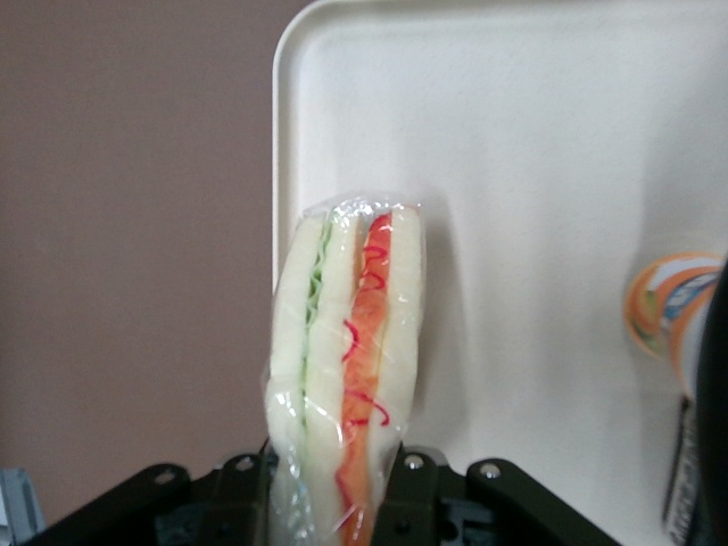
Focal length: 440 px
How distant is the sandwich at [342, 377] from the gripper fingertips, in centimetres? about 3.7 cm
